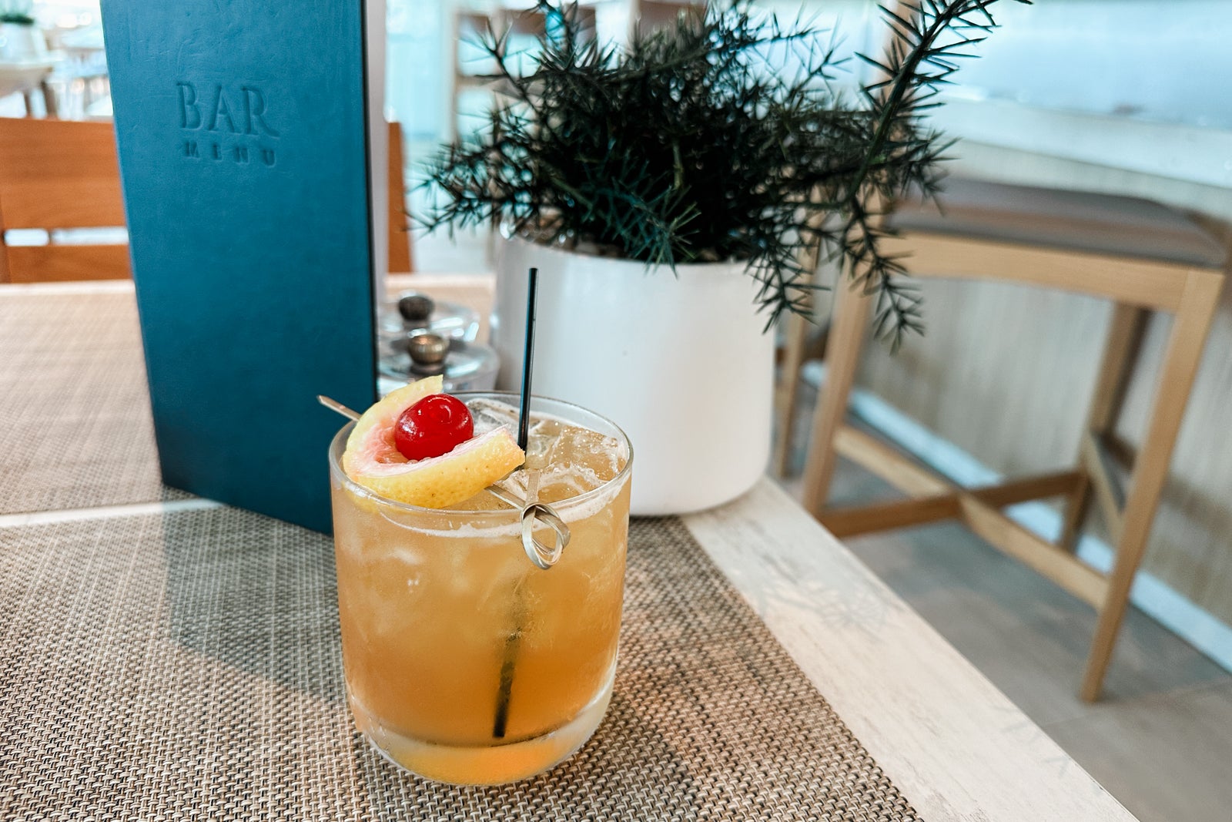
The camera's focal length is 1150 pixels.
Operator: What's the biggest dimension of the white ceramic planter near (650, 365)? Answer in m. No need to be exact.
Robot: 0.15
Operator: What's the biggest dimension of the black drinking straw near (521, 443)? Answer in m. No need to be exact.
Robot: 0.14
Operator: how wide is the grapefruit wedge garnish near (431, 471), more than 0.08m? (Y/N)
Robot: N
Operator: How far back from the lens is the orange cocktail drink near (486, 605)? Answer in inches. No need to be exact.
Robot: 13
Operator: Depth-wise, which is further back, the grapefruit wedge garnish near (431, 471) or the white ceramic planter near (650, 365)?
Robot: white ceramic planter
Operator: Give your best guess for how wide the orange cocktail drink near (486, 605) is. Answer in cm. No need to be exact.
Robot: 9
